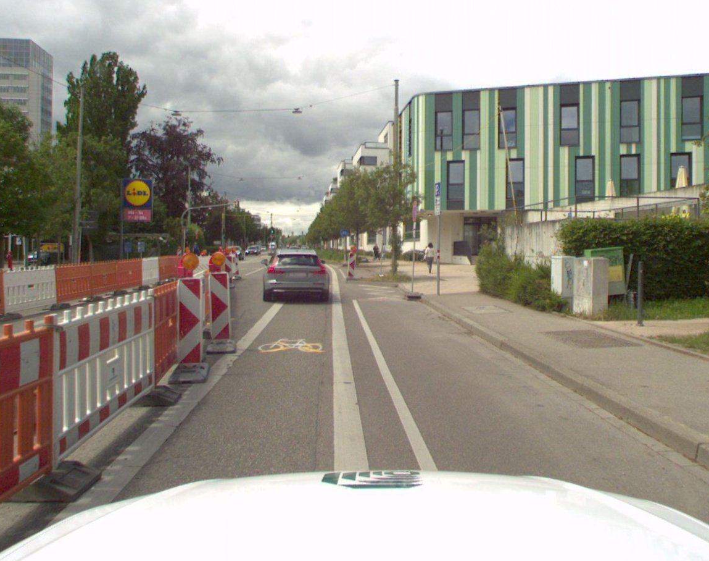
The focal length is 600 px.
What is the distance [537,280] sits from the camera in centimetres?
1349

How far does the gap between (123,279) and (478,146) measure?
25725mm

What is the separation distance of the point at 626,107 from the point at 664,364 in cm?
3556

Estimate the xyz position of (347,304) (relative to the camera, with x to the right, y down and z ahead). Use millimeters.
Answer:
(-165, 623, 16440)

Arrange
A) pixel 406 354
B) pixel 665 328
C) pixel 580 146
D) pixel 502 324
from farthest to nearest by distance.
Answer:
pixel 580 146 → pixel 502 324 → pixel 665 328 → pixel 406 354

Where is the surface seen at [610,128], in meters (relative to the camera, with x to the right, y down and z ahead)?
(15.66, -9.19, 35.71)

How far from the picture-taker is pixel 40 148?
3198 centimetres

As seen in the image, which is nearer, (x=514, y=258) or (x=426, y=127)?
(x=514, y=258)

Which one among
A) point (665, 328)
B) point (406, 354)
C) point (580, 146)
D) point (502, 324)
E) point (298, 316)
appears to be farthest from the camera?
point (580, 146)

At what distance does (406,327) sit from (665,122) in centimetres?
3063

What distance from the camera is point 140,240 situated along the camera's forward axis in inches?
2285

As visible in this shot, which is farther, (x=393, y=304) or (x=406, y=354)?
(x=393, y=304)

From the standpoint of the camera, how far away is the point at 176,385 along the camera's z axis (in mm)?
6986

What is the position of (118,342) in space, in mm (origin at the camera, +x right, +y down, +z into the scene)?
(-1958, 500, 5050)

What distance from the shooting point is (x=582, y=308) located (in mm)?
11704

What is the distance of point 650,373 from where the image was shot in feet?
21.9

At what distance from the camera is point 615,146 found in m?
35.7

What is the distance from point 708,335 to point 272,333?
7.07 m

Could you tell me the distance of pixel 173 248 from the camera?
58.9 metres

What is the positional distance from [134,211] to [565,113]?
1427 inches

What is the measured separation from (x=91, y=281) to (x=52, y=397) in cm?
1485

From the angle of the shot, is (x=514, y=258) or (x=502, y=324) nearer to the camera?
(x=502, y=324)

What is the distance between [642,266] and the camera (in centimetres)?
1026
